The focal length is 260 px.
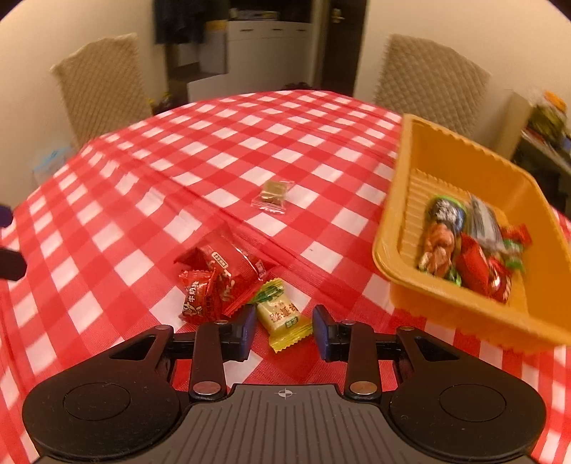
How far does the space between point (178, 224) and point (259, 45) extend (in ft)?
8.216

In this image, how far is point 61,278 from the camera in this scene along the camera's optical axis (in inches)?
6.85

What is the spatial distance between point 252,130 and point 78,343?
33.6 centimetres

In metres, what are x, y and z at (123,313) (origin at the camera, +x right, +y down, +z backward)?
(-0.117, 0.048, -0.163)

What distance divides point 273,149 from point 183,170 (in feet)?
0.374

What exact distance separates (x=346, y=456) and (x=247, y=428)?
0.066 ft

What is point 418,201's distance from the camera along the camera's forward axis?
0.878 feet

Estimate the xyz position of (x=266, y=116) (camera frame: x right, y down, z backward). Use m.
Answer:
(-0.030, -0.207, -0.390)

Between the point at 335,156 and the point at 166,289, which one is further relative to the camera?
the point at 335,156

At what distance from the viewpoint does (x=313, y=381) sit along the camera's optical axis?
144 mm

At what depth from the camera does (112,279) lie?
0.180 meters

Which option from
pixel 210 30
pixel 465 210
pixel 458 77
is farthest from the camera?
pixel 210 30

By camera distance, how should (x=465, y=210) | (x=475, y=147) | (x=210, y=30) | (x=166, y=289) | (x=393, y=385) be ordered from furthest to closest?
(x=210, y=30) > (x=475, y=147) > (x=465, y=210) > (x=166, y=289) > (x=393, y=385)

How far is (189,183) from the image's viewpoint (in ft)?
0.856

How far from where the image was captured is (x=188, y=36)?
1.563 meters

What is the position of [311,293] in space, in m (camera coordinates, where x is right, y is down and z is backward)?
(0.018, 0.032, -0.184)

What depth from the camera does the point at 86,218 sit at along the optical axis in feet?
0.730

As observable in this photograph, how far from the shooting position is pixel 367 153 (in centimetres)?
33.0

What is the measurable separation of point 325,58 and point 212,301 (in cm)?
334.1

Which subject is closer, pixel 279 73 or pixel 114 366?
pixel 114 366

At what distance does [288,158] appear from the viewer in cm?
30.6

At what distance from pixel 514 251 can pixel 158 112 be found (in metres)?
2.348
